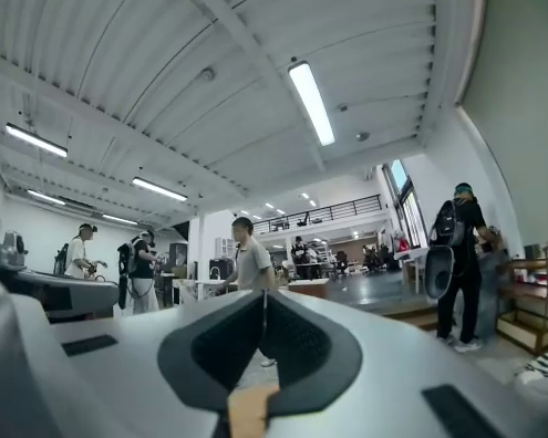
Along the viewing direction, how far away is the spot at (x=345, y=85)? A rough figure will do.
5 feet.
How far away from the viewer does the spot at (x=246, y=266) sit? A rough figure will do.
5 feet.
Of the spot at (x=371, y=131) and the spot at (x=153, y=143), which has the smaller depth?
The spot at (x=153, y=143).
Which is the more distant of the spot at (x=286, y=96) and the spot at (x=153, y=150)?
The spot at (x=153, y=150).
